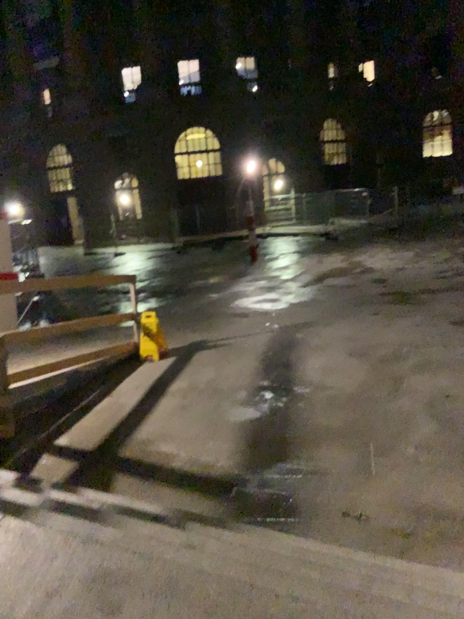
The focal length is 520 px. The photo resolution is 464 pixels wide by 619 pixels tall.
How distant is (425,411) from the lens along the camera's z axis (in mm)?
4777

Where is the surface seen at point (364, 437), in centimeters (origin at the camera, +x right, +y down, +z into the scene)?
(114, 114, 439)

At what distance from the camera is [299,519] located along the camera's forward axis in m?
3.34

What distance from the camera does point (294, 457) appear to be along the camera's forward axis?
4.19m

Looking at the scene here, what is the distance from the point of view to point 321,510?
346 cm

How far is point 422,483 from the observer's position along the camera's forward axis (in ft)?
12.0

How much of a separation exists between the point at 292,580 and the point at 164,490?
2.01 metres

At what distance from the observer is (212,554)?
7.33ft

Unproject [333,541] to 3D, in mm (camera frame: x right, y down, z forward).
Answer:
(613, 1429, 3102)

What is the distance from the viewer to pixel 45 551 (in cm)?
206

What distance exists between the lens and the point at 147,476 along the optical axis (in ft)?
13.4

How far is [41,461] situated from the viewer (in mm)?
4418

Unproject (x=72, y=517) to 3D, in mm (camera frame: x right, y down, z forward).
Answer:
(-799, 1082, 2615)

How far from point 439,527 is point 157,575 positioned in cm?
208
